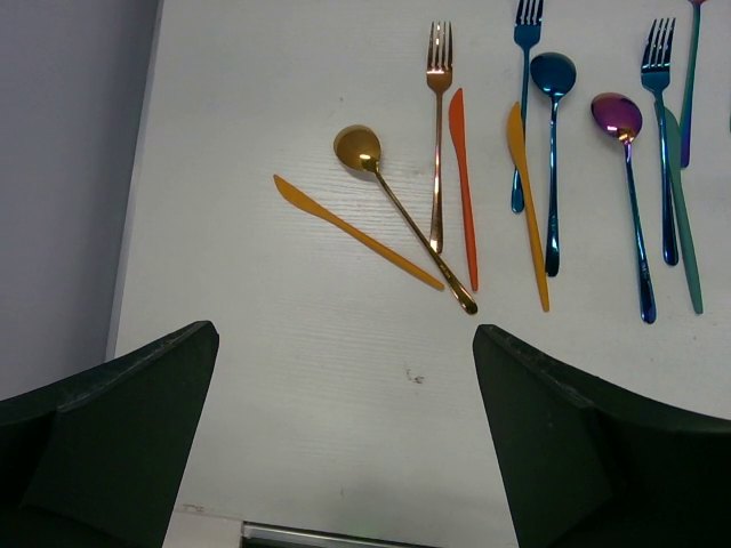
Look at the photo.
Tool tip moves 0.21 meters along its heading. Still short of the orange knife near (x=458, y=131) afterwards?

Yep

What direction, left or right, puts the gripper in line with the gold fork near (x=440, y=39)?

Right

The gold spoon near (x=356, y=143): nearer than 0.5 meters to the end effector's fingertips?

Yep

Could you estimate how far the gold fork near (x=440, y=39) is from the camera? Use m.

Around 0.411 meters

